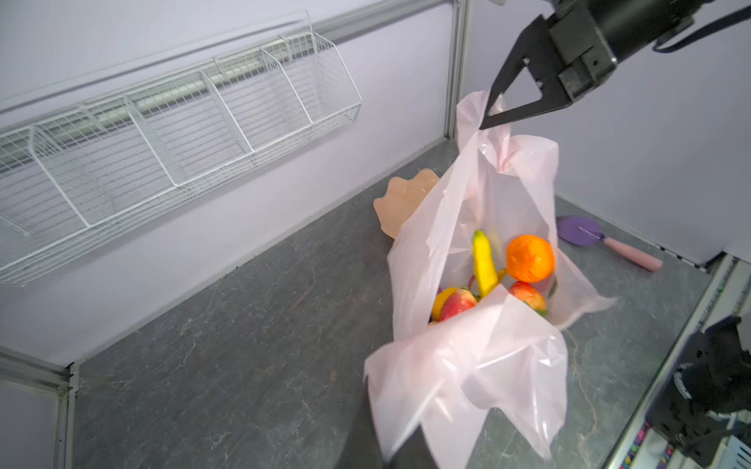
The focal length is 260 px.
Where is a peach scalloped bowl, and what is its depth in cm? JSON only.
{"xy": [394, 207], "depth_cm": 70.5}
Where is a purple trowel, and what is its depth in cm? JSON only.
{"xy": [580, 230], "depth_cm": 60.4}
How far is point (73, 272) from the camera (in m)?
0.504
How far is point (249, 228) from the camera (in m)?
0.680
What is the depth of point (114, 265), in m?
0.539
